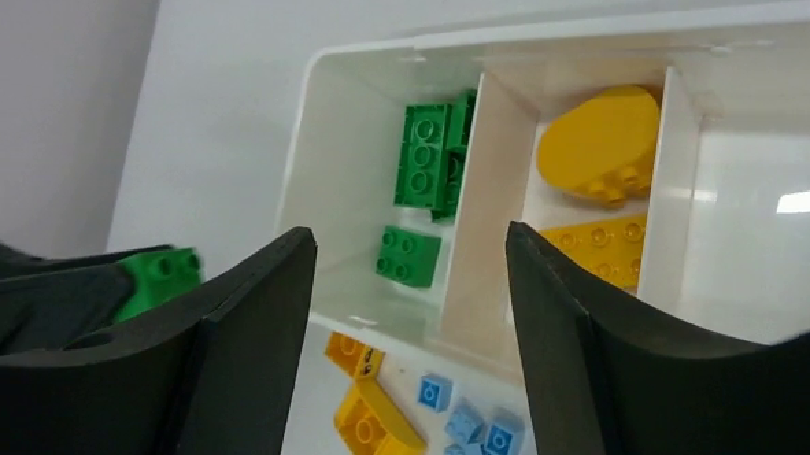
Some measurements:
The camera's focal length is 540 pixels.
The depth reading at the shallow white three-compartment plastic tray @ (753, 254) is 0.232 meters.
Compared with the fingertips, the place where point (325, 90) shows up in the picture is higher.
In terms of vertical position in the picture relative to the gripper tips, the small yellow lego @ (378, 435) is further down.
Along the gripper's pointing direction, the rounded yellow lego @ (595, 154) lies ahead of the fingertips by 0.083 meters.
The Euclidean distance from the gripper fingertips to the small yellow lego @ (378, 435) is 0.219 meters.
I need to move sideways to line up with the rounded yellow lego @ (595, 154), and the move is 0.082 meters right.
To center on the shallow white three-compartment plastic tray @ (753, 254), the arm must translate right.
